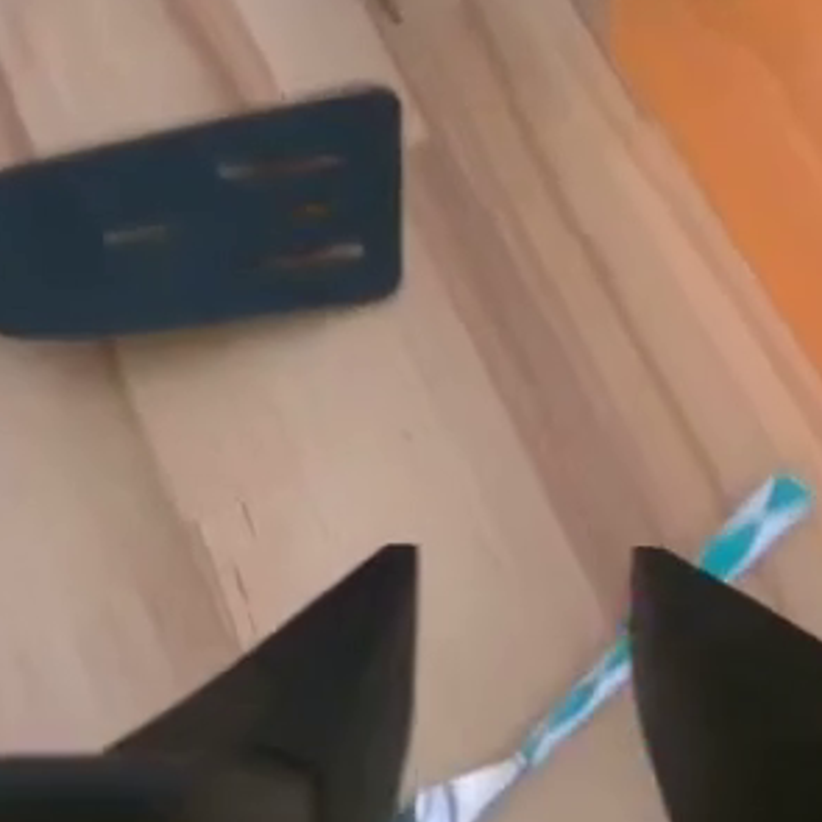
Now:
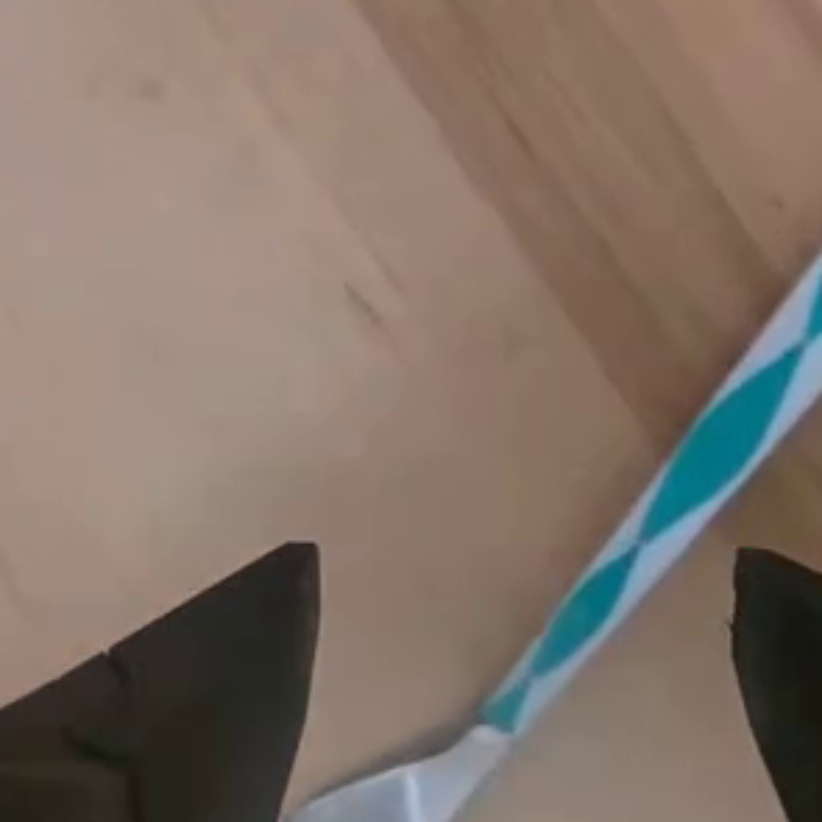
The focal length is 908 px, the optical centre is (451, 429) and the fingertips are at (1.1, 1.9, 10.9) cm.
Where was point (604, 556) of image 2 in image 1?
[587, 676]
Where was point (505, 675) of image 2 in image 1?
[533, 728]
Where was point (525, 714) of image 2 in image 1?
[540, 751]
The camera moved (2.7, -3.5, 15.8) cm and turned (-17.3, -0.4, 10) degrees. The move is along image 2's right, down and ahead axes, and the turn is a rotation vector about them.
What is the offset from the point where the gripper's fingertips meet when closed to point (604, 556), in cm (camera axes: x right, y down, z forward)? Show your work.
In image 1: (587, 676)
Lens distortion: small
Without the rotation = (587, 676) rotated by (17.3, 0.4, -10) degrees = (605, 371)
Shift in y = 371 - 556 = -185 px
Pixels from centre = 371 - 429 = -58 px
Depth = (focal length * move down - pixels from centre * move ahead) / shift = (908 * (-3.5) - (-58) * 15.8) / (-185) = (-3178 - (-916.4)) / (-185) = -2261.6 / (-185) = 12.2 cm
Right of the camera = (x - centre x) * depth / focal length = (604 - 451) * 12.2 / 908 = 2.1 cm
Down from the camera = (y - centre y) * depth / focal length = (556 - 429) * 12.2 / 908 = 1.7 cm
Offset = (right, down, depth) - fingertips = (2.1, 1.7, 12.2) - (1.1, 1.9, 10.9) = (1.0, -0.2, 1.3) cm
Would the fingertips close on that exact spot? maybe
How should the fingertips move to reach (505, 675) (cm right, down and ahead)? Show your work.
In image 1: (533, 728)
Lens distortion: small
Without the rotation = (533, 728) rotated by (17.3, 0.4, -10) degrees = (560, 427)
Shift in y = 427 - 675 = -248 px
Pixels from centre = 427 - 429 = -2 px
Depth = (focal length * move down - pixels from centre * move ahead) / shift = (908 * (-3.5) - (-2) * 15.8) / (-248) = (-3178 - (-31.6)) / (-248) = -3146.4 / (-248) = 12.7 cm
Right of the camera = (x - centre x) * depth / focal length = (505 - 451) * 12.7 / 908 = 0.8 cm
Down from the camera = (y - centre y) * depth / focal length = (675 - 429) * 12.7 / 908 = 3.4 cm
Offset = (right, down, depth) - fingertips = (0.8, 3.4, 12.7) - (1.1, 1.9, 10.9) = (-0.3, 1.5, 1.8) cm
Would the fingertips close on that exact spot? no
